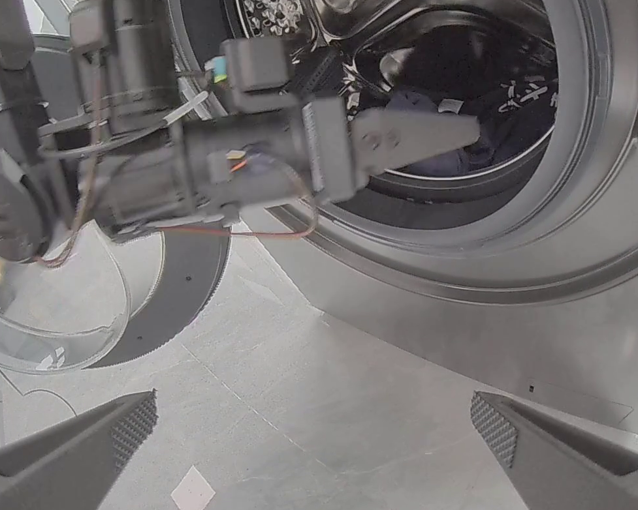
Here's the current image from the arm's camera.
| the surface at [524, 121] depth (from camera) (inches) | 14.6 |
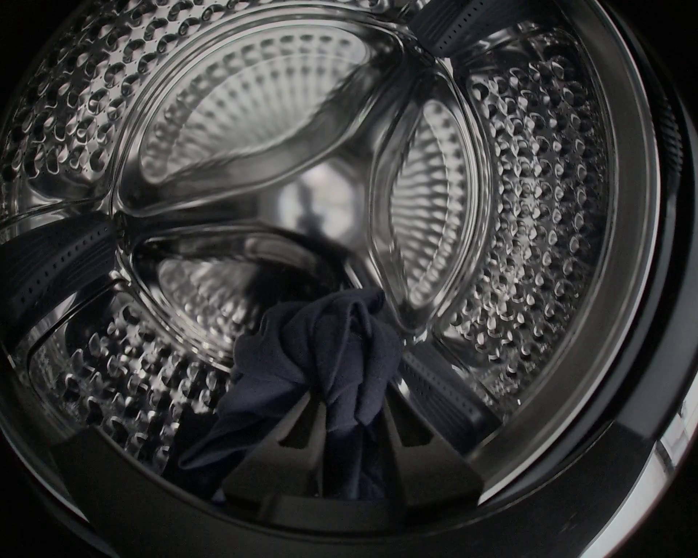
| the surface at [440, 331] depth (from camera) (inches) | 11.2 |
